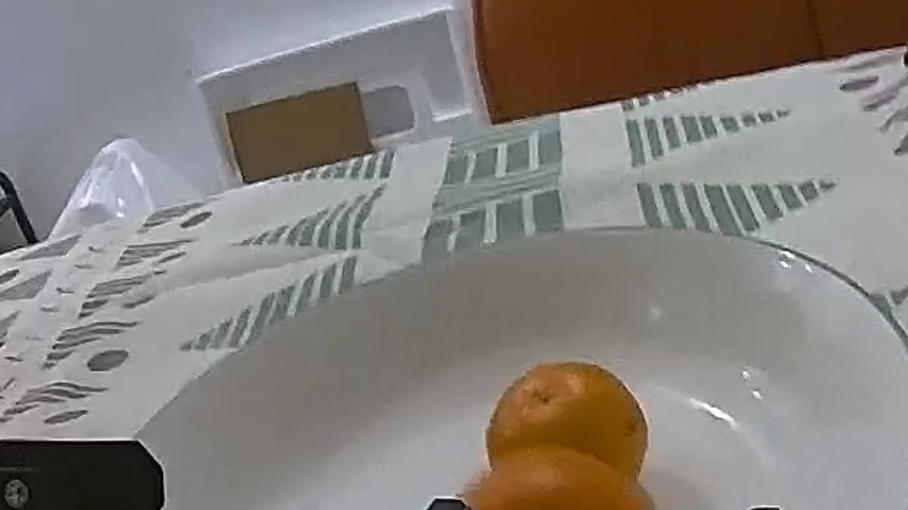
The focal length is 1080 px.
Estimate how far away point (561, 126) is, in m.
0.510
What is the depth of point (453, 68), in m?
1.712
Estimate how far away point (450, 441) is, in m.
0.298
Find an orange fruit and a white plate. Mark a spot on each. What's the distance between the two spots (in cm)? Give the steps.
Orange fruit: pixel (574, 408), depth ≈ 24.7 cm
White plate: pixel (775, 382), depth ≈ 26.0 cm
Gap across the image ≈ 4.9 cm
Depth gap = 26.0 − 24.7 = 1.3 cm
Total distance = √(gap across the image² + depth gap²) = √(4.9² + 1.3²) = 5.1 cm
